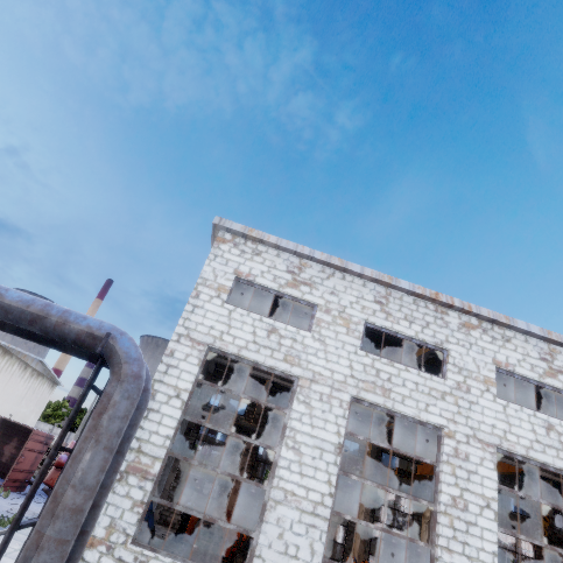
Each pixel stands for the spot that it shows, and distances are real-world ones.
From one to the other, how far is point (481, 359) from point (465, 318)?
1.44m

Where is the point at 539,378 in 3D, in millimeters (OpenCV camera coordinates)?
(8360, 3203, 12832)

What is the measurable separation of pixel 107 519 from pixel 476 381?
1120cm

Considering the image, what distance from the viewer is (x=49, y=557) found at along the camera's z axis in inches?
185

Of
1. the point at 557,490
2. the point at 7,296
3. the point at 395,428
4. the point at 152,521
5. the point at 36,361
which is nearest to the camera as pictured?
the point at 7,296

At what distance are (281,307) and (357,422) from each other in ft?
53.3

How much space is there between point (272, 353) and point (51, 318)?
21.4 ft

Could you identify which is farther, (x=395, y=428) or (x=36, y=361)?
(x=36, y=361)

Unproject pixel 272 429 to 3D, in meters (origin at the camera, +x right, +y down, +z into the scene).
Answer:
(-0.79, 11.08, 27.65)

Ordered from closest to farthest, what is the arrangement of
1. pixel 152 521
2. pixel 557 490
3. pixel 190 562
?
pixel 190 562 → pixel 152 521 → pixel 557 490

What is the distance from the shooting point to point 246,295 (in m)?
17.2

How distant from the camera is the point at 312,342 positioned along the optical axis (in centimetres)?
1176

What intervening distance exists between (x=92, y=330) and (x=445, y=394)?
10385mm

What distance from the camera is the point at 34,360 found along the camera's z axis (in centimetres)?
3605

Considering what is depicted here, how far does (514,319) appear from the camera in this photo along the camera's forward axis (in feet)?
44.2

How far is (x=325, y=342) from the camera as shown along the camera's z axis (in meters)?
11.9

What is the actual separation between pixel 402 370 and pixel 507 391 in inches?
317

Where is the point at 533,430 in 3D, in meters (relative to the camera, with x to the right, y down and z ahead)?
(7.60, 4.58, 11.91)

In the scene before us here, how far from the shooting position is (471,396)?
39.4 ft

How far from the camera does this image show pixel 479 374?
1244cm

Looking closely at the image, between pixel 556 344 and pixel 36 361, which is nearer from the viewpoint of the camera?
pixel 556 344

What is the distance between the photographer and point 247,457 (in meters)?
25.7
